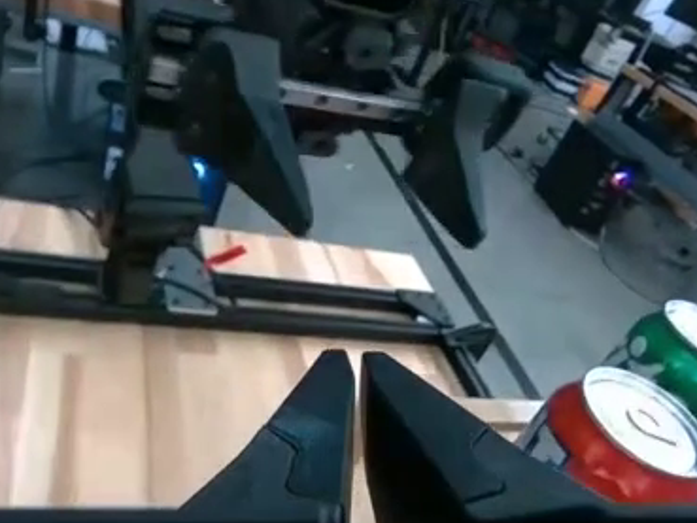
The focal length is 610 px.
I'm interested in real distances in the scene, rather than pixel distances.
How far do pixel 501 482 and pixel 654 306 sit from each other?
3.328 meters

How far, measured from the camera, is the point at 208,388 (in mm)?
557

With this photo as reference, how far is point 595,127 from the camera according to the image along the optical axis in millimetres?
3472

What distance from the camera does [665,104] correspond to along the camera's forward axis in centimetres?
351.0

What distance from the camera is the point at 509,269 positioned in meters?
2.830

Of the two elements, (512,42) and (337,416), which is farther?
(512,42)

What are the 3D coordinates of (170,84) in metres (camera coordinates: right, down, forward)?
(-0.072, -0.072, 0.246)

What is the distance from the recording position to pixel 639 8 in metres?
4.486

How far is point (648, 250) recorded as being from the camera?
343.6 cm

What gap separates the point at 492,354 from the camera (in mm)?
2270

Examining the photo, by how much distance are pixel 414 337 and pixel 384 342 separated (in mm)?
39

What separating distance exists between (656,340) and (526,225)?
3.076m

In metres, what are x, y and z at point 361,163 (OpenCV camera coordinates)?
(0.062, -0.510, 3.237)

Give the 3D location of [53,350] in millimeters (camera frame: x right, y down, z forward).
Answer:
(-260, 78, 524)

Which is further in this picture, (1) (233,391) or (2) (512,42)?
(2) (512,42)

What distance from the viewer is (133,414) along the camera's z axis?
50.3cm

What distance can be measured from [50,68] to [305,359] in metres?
2.546

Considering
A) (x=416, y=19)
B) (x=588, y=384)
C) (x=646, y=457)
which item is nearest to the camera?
(x=646, y=457)

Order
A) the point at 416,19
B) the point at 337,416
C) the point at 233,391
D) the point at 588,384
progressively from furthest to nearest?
the point at 233,391 → the point at 416,19 → the point at 588,384 → the point at 337,416

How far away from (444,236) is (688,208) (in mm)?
1385

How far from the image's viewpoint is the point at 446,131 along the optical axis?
0.923 feet

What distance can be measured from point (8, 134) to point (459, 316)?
179.7 cm

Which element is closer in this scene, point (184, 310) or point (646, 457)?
point (646, 457)
